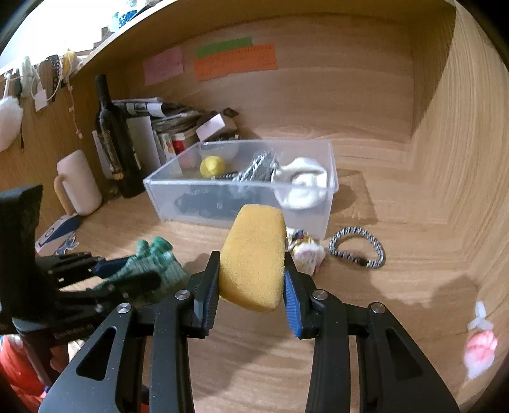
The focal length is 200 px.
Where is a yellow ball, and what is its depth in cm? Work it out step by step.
Position in the image: (212, 167)
Endpoints: (199, 166), (225, 166)
Size in the image = 225 - 199 = 26 px
Real size: about 5.0 cm
Depth = focal length * real size / size in the image = 200 * 5.0 / 26 = 38.5 cm
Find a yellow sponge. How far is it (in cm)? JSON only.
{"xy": [254, 257], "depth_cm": 10.5}
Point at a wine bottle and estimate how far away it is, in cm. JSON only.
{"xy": [111, 137], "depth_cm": 30.8}
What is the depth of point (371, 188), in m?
0.29
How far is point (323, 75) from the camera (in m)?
0.32
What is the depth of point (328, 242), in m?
0.22
